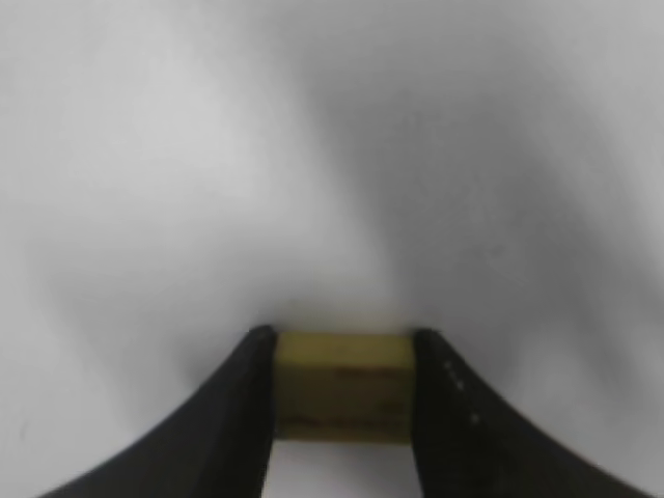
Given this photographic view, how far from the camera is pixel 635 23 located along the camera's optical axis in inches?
3.89

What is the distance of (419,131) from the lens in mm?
105

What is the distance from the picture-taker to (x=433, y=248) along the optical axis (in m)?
0.113

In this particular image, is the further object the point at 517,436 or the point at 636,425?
the point at 636,425

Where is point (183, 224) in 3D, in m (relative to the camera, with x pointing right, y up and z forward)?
(-0.033, 0.001, 0.112)

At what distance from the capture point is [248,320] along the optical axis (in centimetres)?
11.9

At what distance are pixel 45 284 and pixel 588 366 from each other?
127 millimetres

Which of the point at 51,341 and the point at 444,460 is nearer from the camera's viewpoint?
the point at 444,460

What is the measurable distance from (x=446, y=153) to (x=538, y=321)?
1.80 inches

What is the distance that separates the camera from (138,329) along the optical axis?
0.120 meters

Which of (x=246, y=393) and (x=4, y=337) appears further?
(x=4, y=337)

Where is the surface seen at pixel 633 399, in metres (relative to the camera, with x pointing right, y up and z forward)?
(0.073, -0.041, 0.125)

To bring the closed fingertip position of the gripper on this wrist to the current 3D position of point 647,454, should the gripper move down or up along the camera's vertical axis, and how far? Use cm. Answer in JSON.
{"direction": "down", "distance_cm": 2.2}

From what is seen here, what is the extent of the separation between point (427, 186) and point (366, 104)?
0.071 ft

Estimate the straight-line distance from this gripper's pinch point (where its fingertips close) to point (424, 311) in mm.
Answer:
25

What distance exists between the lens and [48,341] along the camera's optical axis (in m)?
0.121

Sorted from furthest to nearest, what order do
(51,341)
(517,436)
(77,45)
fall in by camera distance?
(51,341) → (77,45) → (517,436)

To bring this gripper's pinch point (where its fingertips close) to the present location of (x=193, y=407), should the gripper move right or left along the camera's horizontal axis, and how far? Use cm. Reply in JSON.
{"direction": "left", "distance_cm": 2.5}

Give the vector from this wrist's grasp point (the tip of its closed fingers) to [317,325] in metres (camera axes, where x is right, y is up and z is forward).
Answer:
(-0.006, 0.013, -0.001)

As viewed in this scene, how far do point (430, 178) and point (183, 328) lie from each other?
0.066 metres

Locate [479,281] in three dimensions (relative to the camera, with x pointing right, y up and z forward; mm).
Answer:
(33, -12, 116)

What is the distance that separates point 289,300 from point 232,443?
42 mm

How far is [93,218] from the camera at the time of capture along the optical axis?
111 mm

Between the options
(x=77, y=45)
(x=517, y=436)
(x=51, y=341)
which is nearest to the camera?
(x=517, y=436)

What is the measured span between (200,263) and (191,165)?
0.022 metres

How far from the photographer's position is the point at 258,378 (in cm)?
9.7

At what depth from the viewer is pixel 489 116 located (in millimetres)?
104
